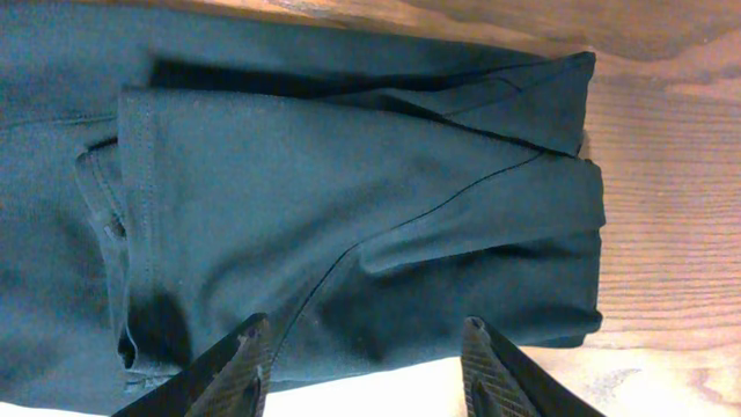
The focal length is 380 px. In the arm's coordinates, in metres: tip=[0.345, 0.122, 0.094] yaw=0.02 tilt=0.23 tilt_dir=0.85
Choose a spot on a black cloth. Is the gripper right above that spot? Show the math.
Black cloth: at (325, 177)
Where the gripper would land: (339, 237)
Offset right in the image ≈ -0.006 m
Offset up in the image ≈ 0.029 m
Image right, in the arm's axes = (cos(yaw), sin(yaw)) = (cos(0.02), sin(0.02)) = (1.000, 0.020)
Image up, in the arm's axes = (-sin(yaw), cos(yaw)) = (-0.020, 1.000)
Move = offset right × image right + offset up × image up = -0.006 × (1.000, 0.020) + 0.029 × (-0.020, 1.000) = (-0.007, 0.029) m
Goal = tip + move = (0.345, 0.122) + (-0.007, 0.029) = (0.338, 0.151) m
Distance to move = √((-0.007)² + 0.029²) = 0.030 m
Lined up (within 0.02 m)? 0.030 ≥ 0.02, so no
